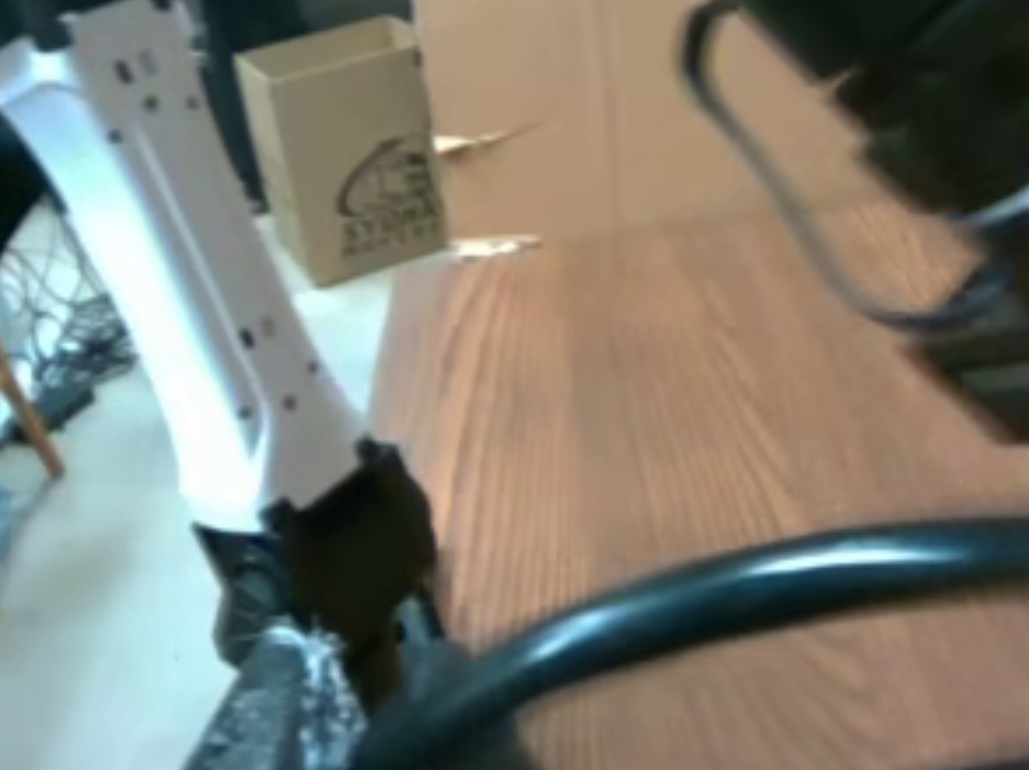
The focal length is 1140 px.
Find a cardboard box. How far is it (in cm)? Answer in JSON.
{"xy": [344, 145], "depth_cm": 311.9}
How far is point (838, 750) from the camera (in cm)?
48.6
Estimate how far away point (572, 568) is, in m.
0.62
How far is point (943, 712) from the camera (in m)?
0.49
